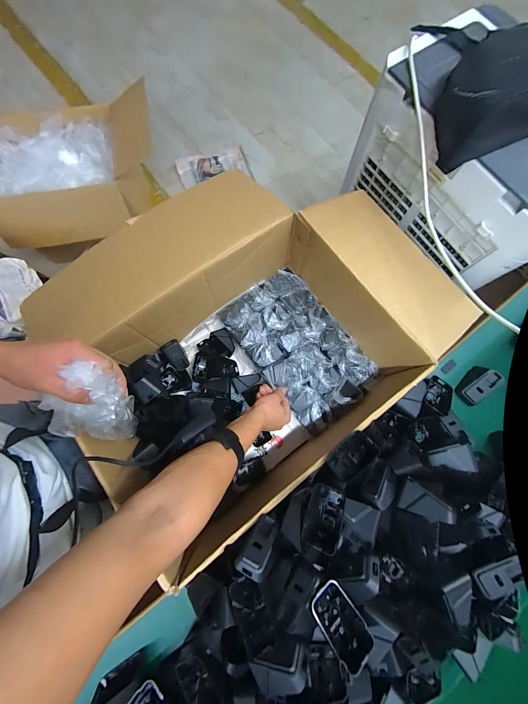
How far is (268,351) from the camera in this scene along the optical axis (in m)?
0.624

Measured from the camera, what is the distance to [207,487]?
0.321m

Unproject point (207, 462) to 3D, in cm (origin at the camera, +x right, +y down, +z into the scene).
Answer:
(-7.3, 14.2, 35.3)

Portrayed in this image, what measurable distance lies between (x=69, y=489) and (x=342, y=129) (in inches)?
75.80

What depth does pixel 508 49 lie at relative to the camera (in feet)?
1.294

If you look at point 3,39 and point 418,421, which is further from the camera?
point 3,39

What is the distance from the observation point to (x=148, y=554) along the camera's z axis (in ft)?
0.766

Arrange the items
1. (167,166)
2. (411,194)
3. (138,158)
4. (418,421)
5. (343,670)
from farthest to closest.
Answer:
1. (167,166)
2. (138,158)
3. (411,194)
4. (418,421)
5. (343,670)

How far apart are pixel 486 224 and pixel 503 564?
50.5cm

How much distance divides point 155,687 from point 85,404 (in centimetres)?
39.6

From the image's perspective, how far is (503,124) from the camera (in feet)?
1.308

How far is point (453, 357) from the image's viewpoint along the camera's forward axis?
489 millimetres

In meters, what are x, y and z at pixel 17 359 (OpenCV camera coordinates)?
(-0.283, 0.008, 0.314)

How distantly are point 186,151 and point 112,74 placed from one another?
0.585m

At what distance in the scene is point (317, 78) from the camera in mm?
1556

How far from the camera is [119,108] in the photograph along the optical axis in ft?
3.273

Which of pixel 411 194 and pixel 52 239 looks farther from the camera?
pixel 52 239

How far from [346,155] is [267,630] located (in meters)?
1.841

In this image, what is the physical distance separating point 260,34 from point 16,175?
165.4 cm

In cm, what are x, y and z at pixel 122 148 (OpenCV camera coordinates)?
(-53.7, -77.1, 103.8)

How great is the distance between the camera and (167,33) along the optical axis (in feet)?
4.826

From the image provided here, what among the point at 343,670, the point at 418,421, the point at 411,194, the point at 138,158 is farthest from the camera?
the point at 138,158

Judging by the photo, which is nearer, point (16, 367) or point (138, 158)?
point (16, 367)
